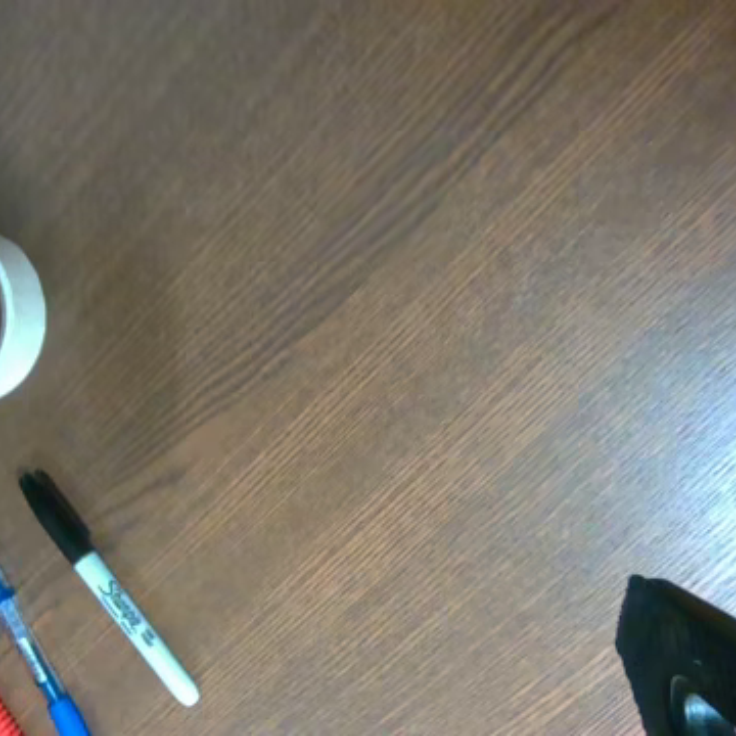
| left or right from the fingertips to the pen at pixel (56,514) | left |
| the pen at pixel (56,514) ahead of fingertips along the gripper's axis (cm) | 19.2 |
